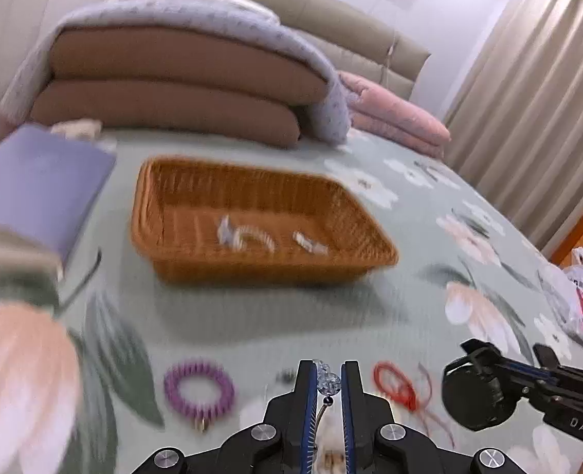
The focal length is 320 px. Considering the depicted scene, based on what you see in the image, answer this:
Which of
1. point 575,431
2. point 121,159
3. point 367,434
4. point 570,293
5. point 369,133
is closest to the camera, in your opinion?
point 367,434

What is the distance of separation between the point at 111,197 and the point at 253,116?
1.299 ft

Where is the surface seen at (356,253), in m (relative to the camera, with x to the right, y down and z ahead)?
(0.085, 0.021, 0.410)

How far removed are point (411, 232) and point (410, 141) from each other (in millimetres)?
1056

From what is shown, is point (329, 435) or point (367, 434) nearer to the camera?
point (367, 434)

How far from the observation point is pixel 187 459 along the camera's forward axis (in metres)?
0.065

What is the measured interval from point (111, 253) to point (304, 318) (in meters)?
0.221

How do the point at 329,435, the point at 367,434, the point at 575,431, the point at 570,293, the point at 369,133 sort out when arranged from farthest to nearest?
the point at 369,133, the point at 570,293, the point at 329,435, the point at 575,431, the point at 367,434

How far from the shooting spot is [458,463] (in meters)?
0.058

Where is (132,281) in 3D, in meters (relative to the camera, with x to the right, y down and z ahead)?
(-0.159, 0.038, 0.284)

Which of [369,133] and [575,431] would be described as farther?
[369,133]

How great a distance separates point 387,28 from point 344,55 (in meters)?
0.387

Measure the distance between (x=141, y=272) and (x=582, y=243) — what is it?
196.0 centimetres

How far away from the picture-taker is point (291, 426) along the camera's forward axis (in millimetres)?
78

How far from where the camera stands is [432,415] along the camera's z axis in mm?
261

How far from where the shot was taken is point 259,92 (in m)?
0.672

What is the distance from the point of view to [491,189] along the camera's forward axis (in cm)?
181.7

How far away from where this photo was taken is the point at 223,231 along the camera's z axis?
1.153ft

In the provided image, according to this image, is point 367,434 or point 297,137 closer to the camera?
point 367,434

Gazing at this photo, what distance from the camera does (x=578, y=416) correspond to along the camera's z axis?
0.103 meters

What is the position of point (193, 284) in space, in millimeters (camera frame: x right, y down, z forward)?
(-100, 45, 308)

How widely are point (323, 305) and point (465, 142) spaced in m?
2.237

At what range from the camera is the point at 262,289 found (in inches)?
13.22
